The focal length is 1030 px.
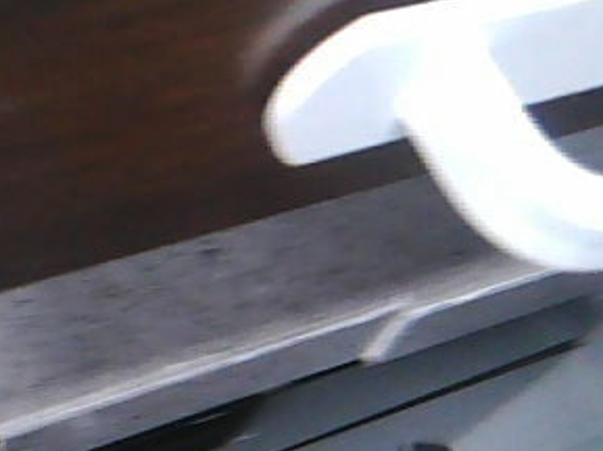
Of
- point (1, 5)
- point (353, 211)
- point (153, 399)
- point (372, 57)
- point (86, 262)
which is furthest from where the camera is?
point (353, 211)

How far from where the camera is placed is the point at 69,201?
133mm

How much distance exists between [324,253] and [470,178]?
0.574ft

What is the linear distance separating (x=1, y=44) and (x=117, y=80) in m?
0.017

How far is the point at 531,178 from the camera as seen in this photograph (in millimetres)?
131

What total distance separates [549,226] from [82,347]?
0.556 feet

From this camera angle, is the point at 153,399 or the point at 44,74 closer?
the point at 44,74

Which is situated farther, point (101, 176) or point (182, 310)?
point (182, 310)

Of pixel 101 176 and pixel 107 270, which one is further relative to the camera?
pixel 107 270

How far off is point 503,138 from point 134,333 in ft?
0.550

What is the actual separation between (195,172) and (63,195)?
1.9 cm

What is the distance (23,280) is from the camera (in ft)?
0.486

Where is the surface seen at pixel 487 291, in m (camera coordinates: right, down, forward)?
(0.055, 0.020, 0.314)

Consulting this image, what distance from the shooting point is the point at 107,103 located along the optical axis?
0.381 feet

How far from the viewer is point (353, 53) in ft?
0.404

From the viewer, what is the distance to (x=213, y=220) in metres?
0.157

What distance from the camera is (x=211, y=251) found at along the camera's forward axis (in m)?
0.297

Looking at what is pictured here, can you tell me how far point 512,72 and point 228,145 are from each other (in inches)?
1.62

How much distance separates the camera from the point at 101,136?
0.122 metres

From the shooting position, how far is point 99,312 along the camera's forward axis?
0.278 meters

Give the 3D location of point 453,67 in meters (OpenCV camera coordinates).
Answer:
(0.019, -0.020, 0.131)

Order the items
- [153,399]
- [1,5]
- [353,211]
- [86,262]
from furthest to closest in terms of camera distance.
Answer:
[353,211], [153,399], [86,262], [1,5]

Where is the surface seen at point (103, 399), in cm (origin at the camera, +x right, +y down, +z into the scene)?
(-5.2, 4.6, 26.7)
